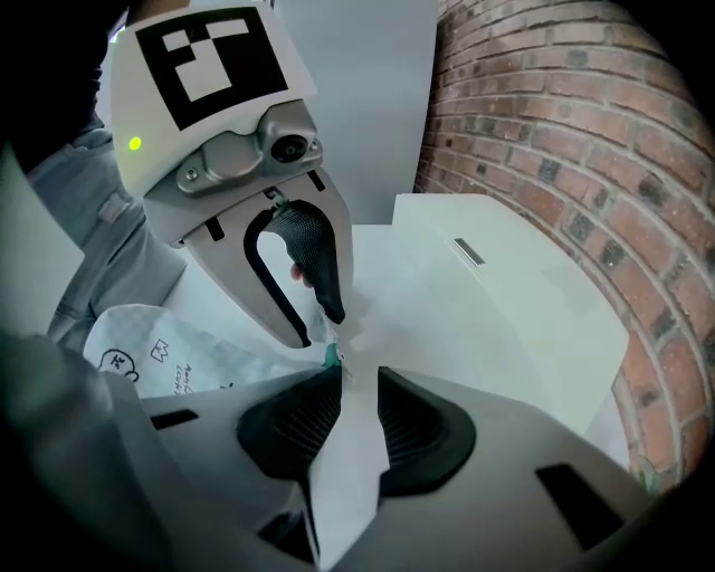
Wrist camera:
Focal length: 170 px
In this image, which is closer: pixel (334, 163) or pixel (216, 373)?
Answer:
Pixel (216, 373)
What's the distance from my viewpoint to pixel (438, 341)? Report lengths in inches.
Answer:
Roughly 5.5 inches
What's the camera depth reading for pixel (409, 314)? Report lengths in inches.
Answer:
Roughly 6.3 inches
